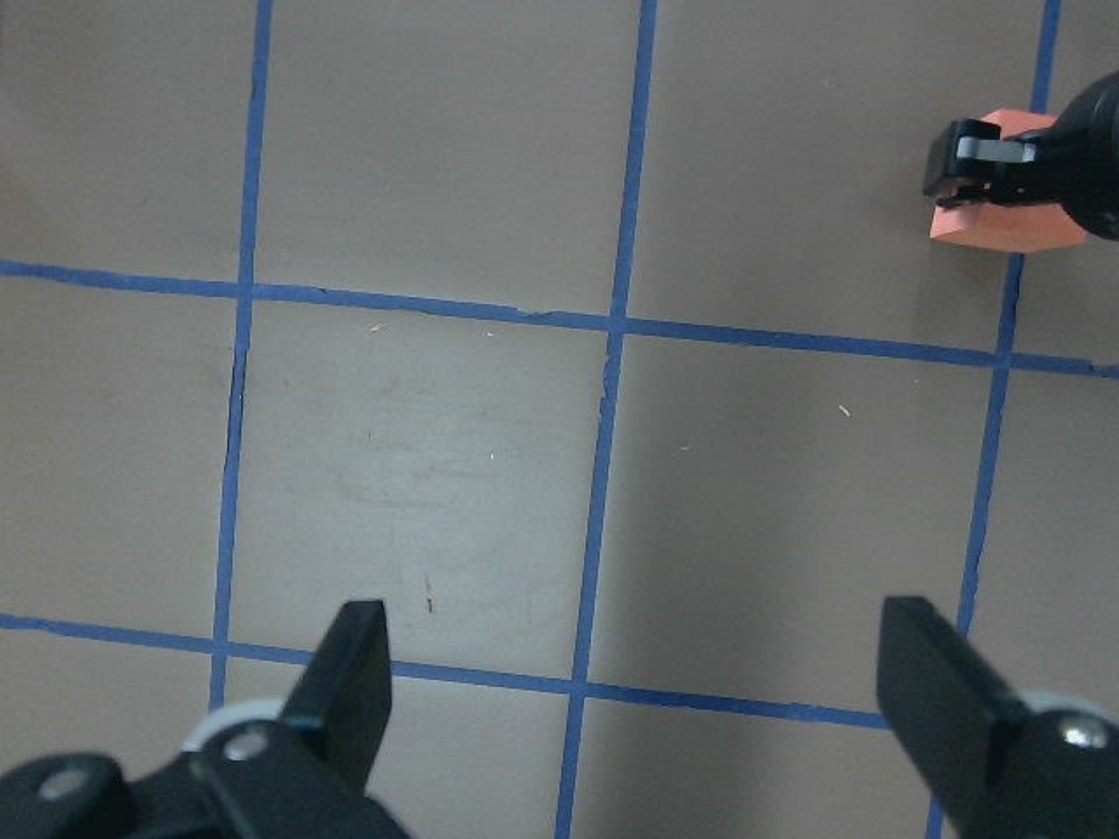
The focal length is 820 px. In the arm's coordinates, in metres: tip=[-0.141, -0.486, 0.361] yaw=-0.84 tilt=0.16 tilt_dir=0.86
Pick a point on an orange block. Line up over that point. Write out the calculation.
Orange block: pixel (976, 226)
Where the gripper would land: (617, 448)
Error right in the image ~ 0.199 m
Error up in the image ~ 0.126 m
Image right, in the arm's axes = (cos(yaw), sin(yaw)) = (cos(-0.84), sin(-0.84)) = (0.667, -0.745)
Image up, in the arm's axes = (-sin(yaw), cos(yaw)) = (0.745, 0.667)
Move = error right * image right + error up * image up = 0.199 * (0.667, -0.745) + 0.126 * (0.745, 0.667) = (0.227, -0.064) m
New position = tip + move = (-0.141, -0.486) + (0.227, -0.064) = (0.086, -0.550) m
Distance to move = sqrt(0.227**2 + (-0.064)**2) = 0.236 m
Lined up already (within 0.02 m)? 0.236 >= 0.02, so no
